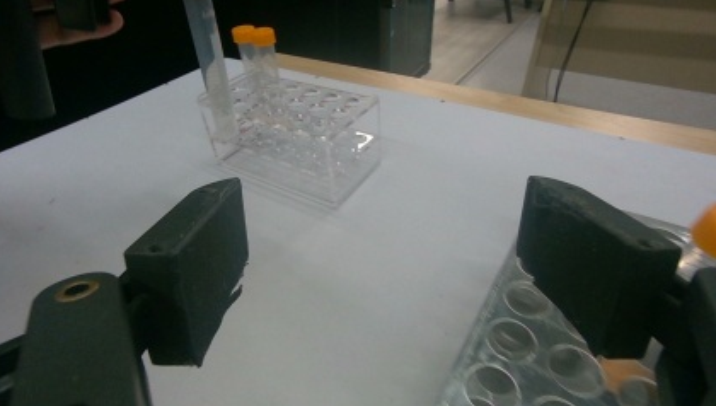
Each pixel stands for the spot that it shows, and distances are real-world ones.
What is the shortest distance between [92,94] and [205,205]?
1.001m

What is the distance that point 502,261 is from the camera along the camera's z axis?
0.899ft

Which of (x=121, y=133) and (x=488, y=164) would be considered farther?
(x=121, y=133)

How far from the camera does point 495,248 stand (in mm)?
284

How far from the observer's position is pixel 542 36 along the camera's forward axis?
4.556ft

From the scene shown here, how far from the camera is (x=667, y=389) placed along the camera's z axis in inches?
2.55

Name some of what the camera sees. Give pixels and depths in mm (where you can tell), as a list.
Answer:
- held tube (207, 67): 248 mm
- clear rack (302, 133)

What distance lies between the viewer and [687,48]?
1.183 meters

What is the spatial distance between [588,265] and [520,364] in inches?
3.12

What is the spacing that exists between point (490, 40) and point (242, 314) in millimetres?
3054

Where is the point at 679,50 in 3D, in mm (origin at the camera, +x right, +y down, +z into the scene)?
(1040, -494, 1197)

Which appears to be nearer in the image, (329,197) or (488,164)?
(329,197)

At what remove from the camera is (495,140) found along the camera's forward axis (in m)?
0.400

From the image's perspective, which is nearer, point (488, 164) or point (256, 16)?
point (488, 164)

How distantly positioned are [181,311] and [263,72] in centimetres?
33.2

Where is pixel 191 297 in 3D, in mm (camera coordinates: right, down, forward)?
(-32, 18, 71)

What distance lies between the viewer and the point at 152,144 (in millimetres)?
429

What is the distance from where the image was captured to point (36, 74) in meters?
0.218
